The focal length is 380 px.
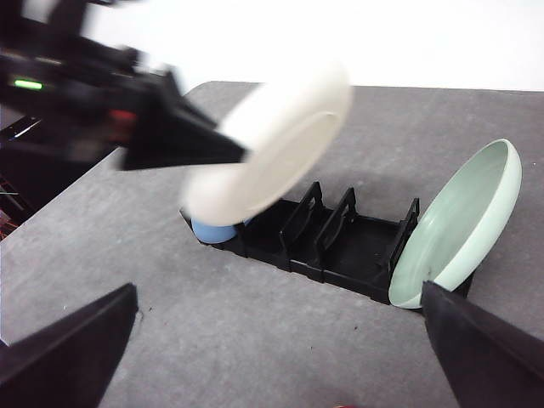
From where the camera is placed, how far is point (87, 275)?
65.5 cm

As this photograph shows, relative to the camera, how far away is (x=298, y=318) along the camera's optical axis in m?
0.479

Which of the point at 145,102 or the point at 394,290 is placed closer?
the point at 145,102

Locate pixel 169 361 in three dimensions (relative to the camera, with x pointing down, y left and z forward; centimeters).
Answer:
(19.9, 13.8, 48.5)

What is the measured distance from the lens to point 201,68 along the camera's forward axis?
110.2 cm

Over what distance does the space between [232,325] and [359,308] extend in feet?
0.540

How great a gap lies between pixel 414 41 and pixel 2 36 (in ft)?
2.233

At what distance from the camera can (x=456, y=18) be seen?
65.1 cm

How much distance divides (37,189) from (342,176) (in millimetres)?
1416

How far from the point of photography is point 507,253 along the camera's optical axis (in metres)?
0.462

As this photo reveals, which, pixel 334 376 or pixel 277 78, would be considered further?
pixel 334 376

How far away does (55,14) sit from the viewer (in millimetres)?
217

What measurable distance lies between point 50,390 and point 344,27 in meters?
0.821

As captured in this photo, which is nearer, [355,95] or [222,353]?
[222,353]

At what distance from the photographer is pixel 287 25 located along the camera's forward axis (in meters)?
0.846

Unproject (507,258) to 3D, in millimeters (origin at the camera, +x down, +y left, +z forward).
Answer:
(66, -269, 457)

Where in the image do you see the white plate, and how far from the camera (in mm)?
(276, 144), 320 mm

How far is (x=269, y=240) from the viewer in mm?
581
